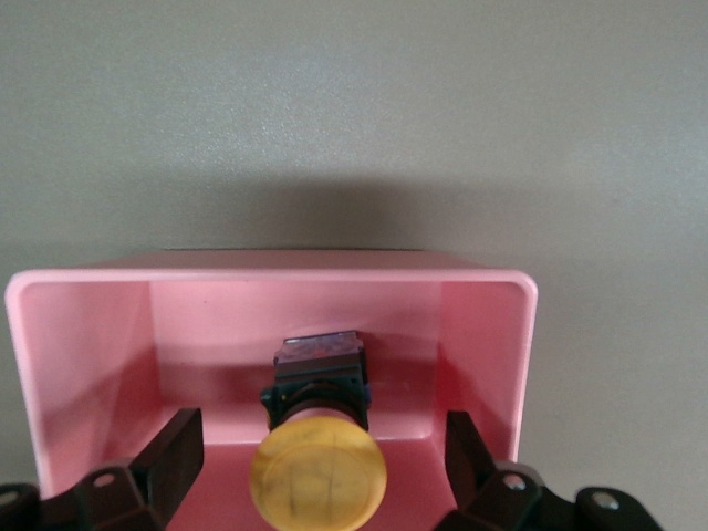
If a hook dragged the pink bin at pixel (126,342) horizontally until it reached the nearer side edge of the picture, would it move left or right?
left

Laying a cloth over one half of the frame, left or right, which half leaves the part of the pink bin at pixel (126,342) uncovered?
right

